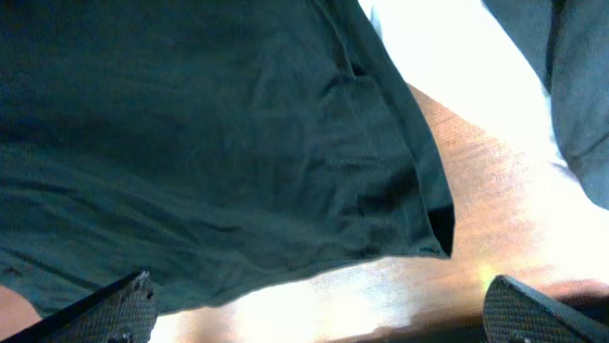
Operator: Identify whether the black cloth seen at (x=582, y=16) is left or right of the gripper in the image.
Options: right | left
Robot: right
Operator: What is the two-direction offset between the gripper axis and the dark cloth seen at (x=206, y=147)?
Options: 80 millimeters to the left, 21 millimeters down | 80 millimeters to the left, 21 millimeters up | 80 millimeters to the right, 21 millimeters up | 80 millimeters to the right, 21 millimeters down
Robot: 80 millimeters to the left, 21 millimeters down
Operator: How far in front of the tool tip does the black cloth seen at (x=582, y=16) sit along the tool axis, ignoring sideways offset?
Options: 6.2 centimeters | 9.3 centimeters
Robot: 9.3 centimeters
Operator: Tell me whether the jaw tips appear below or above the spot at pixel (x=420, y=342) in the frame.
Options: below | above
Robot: above
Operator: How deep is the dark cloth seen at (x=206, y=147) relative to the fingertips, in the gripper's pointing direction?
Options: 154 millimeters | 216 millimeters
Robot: 154 millimeters
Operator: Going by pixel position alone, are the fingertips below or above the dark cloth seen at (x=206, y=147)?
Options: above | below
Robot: below
